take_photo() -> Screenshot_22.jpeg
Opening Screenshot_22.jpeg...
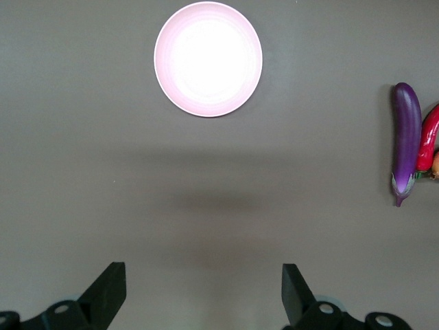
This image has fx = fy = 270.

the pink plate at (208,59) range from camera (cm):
49.4
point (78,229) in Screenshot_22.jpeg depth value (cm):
58.3
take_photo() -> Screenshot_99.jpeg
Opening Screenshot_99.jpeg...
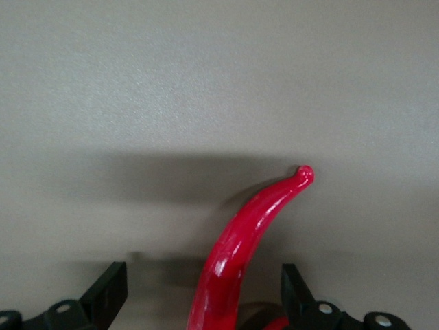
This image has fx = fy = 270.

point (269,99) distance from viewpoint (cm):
16.1
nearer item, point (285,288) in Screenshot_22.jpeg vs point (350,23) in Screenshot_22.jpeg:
point (285,288) in Screenshot_22.jpeg
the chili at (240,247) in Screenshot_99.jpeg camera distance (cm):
15.0
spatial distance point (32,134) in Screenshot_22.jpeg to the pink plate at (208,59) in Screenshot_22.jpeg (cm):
38.7
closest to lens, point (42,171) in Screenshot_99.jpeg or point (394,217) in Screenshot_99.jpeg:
point (42,171) in Screenshot_99.jpeg
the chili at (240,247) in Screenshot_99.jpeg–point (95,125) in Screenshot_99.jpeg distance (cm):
10.7
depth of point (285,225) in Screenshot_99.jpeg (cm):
17.1
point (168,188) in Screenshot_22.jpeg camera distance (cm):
55.9
